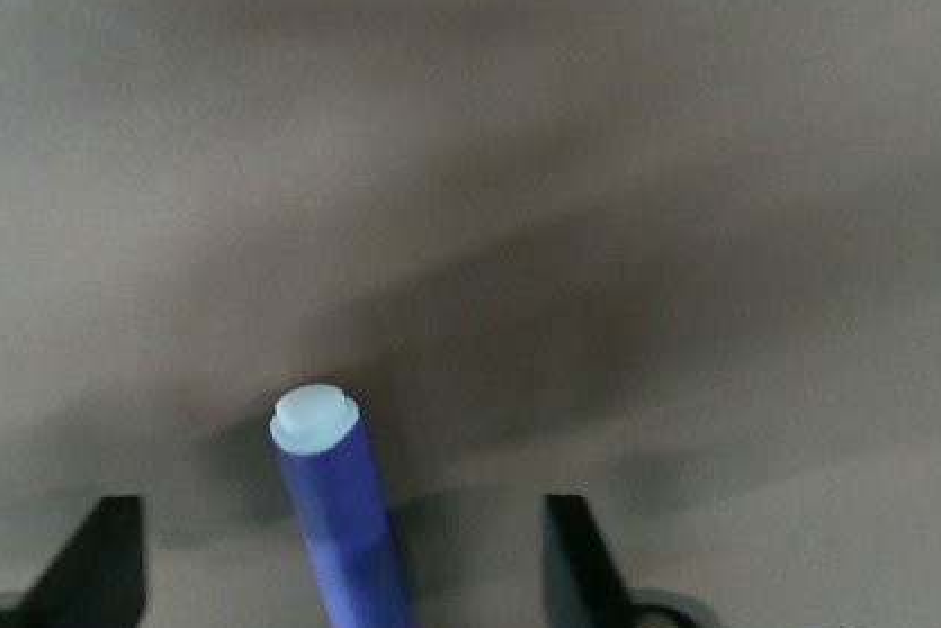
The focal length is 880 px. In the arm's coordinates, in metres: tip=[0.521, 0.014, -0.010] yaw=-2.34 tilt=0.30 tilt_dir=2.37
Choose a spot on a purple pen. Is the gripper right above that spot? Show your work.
Purple pen: at (359, 563)
Going straight down, the gripper lands at: (341, 530)
Error right in the image ≈ 0.004 m
Error up in the image ≈ 0.004 m
Image right, in the arm's axes = (cos(yaw), sin(yaw)) = (cos(-2.34), sin(-2.34)) = (-0.696, -0.718)
Image up, in the arm's axes = (-sin(yaw), cos(yaw)) = (0.718, -0.696)
Move = error right × image right + error up × image up = 0.004 × (-0.696, -0.718) + 0.004 × (0.718, -0.696) = (0.000, -0.006) m
Target = tip + move = (0.521, 0.014) + (0.000, -0.006) = (0.521, 0.008) m
Length of the move = √(0.000² + (-0.006)²) = 0.006 m
Lined up (within 0.02 m)? 0.006 < 0.02, so yes
